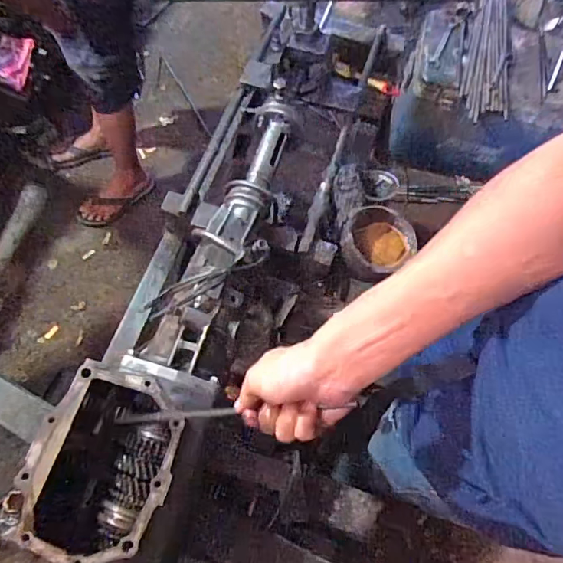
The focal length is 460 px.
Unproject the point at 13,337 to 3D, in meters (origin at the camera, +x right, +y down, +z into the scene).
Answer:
(-0.794, 0.166, 1.354)

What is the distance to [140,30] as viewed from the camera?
176.9 centimetres

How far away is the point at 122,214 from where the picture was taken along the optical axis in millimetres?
1523

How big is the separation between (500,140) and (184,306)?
4.161ft

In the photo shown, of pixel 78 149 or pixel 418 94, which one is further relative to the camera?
pixel 78 149

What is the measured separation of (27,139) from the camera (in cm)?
153.4

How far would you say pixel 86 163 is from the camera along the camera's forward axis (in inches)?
64.95

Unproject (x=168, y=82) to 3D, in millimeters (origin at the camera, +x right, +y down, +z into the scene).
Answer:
(-438, -772, 1807)

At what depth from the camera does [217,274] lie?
2.026 feet

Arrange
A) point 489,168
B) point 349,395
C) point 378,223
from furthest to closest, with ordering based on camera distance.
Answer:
point 489,168
point 378,223
point 349,395

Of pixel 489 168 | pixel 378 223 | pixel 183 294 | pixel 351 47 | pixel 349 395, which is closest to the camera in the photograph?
pixel 349 395

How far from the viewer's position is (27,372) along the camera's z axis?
135.1 cm

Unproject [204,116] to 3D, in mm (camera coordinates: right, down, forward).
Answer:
(-291, -623, 1764)

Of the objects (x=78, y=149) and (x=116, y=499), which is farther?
(x=78, y=149)

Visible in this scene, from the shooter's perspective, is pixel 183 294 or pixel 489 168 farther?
pixel 489 168

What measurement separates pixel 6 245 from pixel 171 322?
1247 mm

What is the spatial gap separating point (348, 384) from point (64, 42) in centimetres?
110.7

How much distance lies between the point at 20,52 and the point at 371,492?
1607mm

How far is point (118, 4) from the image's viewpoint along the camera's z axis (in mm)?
1700

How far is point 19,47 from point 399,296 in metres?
1.580

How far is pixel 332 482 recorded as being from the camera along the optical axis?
3.501 feet

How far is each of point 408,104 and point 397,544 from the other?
1.236m

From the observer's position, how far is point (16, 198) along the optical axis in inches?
61.76
